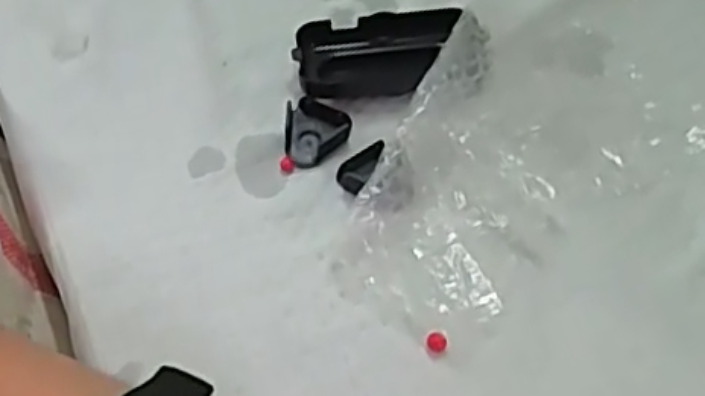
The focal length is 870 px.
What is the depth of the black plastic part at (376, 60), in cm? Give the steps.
Edges: (292, 52), (447, 41)
Real span ≈ 9.2 cm
Span in the image = sqrt((447 - 292)^2 + (52 - 41)^2) = 155 px
Distance = focal length * real span / span in the image = 870 * 9.2 / 155 = 51.6 cm
